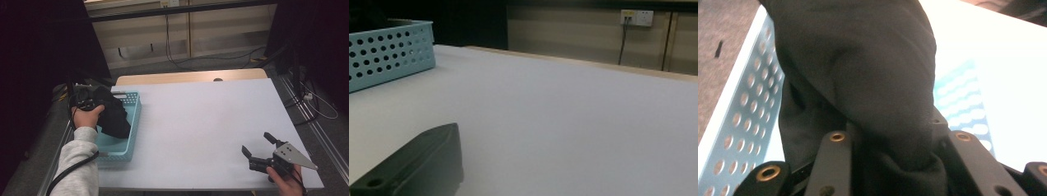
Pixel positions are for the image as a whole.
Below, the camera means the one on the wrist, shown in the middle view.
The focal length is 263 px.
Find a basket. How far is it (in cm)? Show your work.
Position in the image: (366, 58)
Opposite edges: (362, 32), (374, 85)
Span in the image = √((374 − 362)² + (85 − 32)²) = 54 px
Physical span ≈ 8.0 cm
Depth = focal length × physical span ÷ span in the image = 263 × 8.0 ÷ 54 = 39.0 cm
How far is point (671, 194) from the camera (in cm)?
20.3
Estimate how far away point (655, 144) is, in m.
0.265
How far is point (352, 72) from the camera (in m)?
0.383
